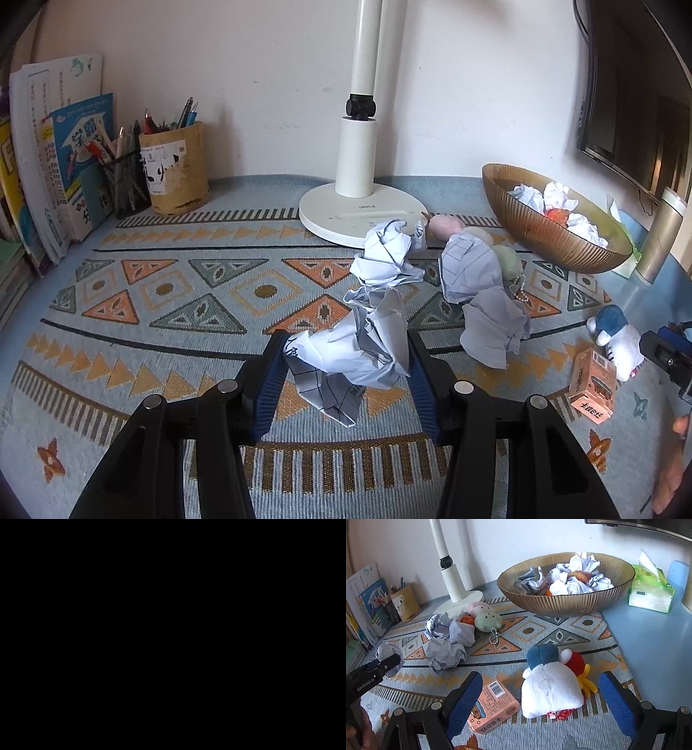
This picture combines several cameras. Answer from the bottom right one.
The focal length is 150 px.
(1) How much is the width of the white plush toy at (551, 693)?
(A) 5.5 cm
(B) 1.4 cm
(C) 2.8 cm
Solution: A
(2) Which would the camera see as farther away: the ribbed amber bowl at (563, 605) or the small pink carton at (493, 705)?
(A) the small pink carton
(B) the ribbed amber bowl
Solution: B
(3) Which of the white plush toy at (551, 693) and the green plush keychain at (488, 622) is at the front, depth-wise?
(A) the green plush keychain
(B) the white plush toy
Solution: B
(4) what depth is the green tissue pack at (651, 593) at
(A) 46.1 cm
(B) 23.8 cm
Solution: B
